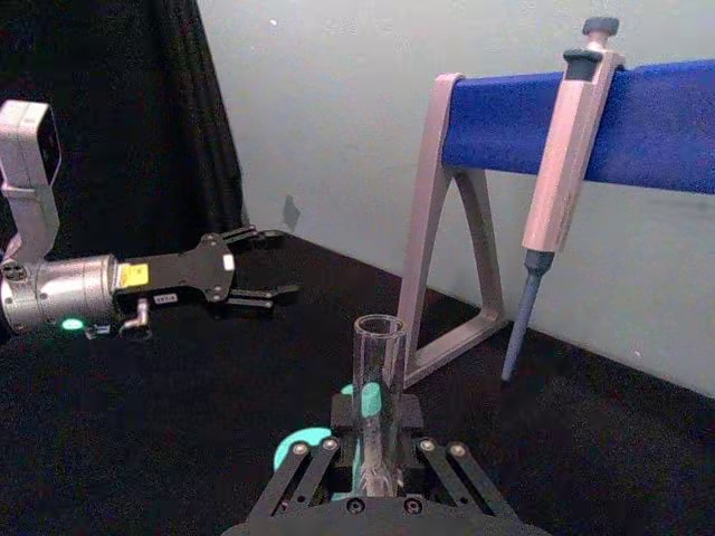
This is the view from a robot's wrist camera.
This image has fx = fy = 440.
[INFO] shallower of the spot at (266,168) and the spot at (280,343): The spot at (280,343).
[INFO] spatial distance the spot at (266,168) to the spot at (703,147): 753 mm.
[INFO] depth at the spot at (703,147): 229 mm.
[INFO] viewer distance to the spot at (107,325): 376 mm.
